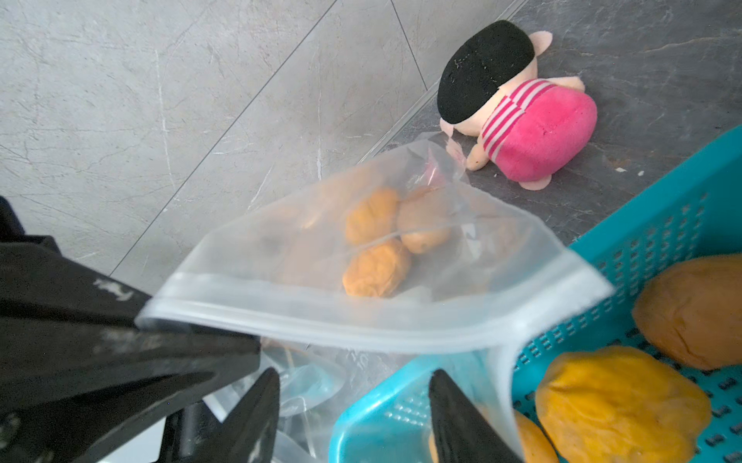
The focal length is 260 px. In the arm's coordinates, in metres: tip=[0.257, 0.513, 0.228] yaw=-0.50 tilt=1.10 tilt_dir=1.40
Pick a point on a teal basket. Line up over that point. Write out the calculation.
Teal basket: pixel (635, 246)
Spot straight below the gripper: (474, 392)
Gap right in the image ≈ 0.127 m
Gap up in the image ≈ 0.073 m
Image right, in the arm's axes = (cos(yaw), sin(yaw)) = (cos(-0.50), sin(-0.50)) = (0.878, -0.479)
Image up, in the arm's axes = (-sin(yaw), cos(yaw)) = (0.479, 0.878)
Move = gap right × image right + gap up × image up = 0.127 × (0.878, -0.479) + 0.073 × (0.479, 0.878) = (0.146, 0.003) m
Goal = tip + move = (0.257, 0.513) + (0.146, 0.003) = (0.403, 0.516) m
Distance to move = √(0.146² + 0.003²) = 0.146 m
Lined up before moving (within 0.02 m)? 0.146 ≥ 0.02, so no
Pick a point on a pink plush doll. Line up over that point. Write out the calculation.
Pink plush doll: pixel (529, 118)
Spot straight below the gripper: (474, 392)
Gap right in the image ≈ 0.109 m
Gap up in the image ≈ 0.215 m
Image right, in the arm's axes = (cos(yaw), sin(yaw)) = (cos(-0.50), sin(-0.50)) = (0.878, -0.479)
Image up, in the arm's axes = (-sin(yaw), cos(yaw)) = (0.479, 0.878)
Move = gap right × image right + gap up × image up = 0.109 × (0.878, -0.479) + 0.215 × (0.479, 0.878) = (0.199, 0.137) m
Goal = tip + move = (0.257, 0.513) + (0.199, 0.137) = (0.456, 0.650) m
Distance to move = √(0.199² + 0.137²) = 0.242 m
Lined up before moving (within 0.02 m)? 0.242 ≥ 0.02, so no
